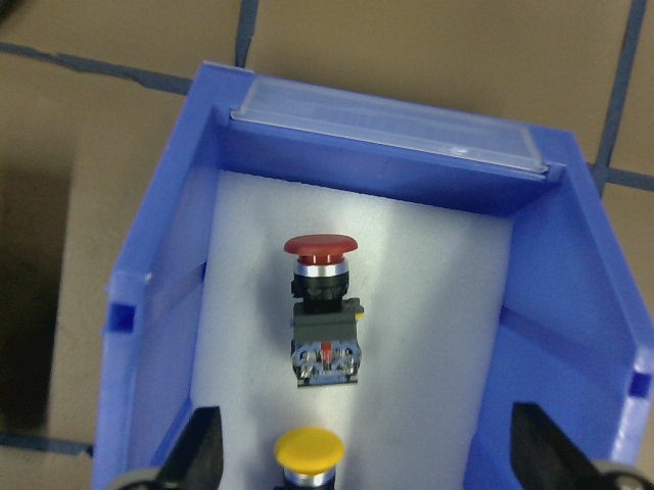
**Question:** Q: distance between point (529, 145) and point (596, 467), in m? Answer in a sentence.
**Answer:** As the crow flies, point (529, 145) to point (596, 467) is 0.171 m.

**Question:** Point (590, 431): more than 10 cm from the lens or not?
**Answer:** Yes.

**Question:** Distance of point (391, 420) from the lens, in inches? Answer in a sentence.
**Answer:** Point (391, 420) is at a depth of 11.5 in.

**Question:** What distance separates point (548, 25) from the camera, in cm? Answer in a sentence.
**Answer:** Measured from the camera, point (548, 25) is 29.7 cm away.

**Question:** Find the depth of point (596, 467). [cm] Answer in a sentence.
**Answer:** Relative to the camera, point (596, 467) sits at a depth of 11.5 cm.

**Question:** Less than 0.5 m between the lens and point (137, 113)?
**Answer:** Yes.

